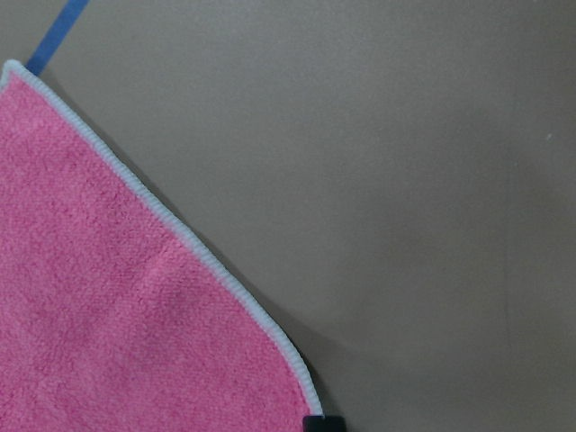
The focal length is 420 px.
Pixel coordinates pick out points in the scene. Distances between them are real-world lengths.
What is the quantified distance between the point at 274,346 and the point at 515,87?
14.5 cm

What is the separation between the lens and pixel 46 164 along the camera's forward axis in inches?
8.38

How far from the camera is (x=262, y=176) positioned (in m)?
0.19

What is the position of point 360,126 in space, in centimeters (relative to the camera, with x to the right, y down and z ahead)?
(3.0, -3.7, 17.5)

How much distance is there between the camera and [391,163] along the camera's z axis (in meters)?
0.17

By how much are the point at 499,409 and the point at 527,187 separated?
0.291 ft

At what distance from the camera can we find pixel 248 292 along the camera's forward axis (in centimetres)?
18.9

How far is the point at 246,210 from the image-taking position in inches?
7.41

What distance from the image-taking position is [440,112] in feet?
0.55

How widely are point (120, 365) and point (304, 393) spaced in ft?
0.30

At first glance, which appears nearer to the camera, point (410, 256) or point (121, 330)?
point (410, 256)

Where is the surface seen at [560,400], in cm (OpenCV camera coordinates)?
(10.5, 7.2, 15.9)

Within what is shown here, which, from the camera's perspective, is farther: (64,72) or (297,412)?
(64,72)

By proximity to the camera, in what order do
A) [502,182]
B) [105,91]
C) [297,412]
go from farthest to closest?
[105,91]
[297,412]
[502,182]

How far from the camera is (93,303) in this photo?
207mm

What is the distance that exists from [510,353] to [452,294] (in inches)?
1.23

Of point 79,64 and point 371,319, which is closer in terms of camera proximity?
point 371,319

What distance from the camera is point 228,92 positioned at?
189 millimetres

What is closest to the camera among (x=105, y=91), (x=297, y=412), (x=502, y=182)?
(x=502, y=182)

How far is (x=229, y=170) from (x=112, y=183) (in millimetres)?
61

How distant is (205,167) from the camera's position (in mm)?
192

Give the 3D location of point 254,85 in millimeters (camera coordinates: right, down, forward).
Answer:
(-15, -58, 185)

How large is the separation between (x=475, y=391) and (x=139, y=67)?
207mm
